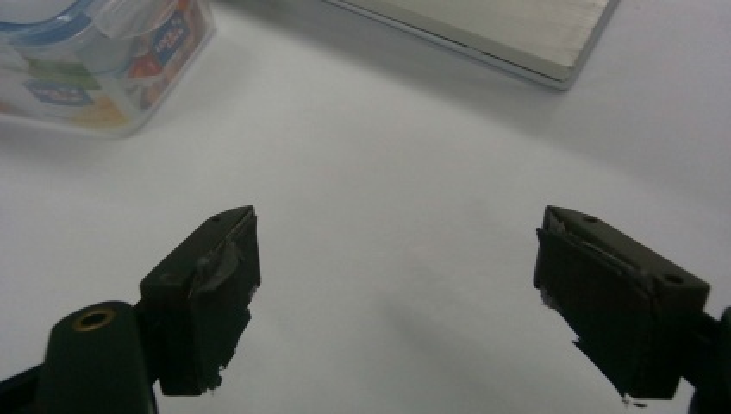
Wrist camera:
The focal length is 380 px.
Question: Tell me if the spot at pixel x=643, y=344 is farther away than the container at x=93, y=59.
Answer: No.

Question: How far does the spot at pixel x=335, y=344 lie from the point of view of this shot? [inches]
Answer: Roughly 6.0 in.

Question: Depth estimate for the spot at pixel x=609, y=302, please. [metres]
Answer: Roughly 0.073 m.

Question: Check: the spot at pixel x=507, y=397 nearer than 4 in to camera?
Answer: No.

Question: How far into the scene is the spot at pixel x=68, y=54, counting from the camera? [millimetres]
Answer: Roughly 165 mm.

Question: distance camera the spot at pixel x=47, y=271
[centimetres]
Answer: Roughly 17.0 cm.

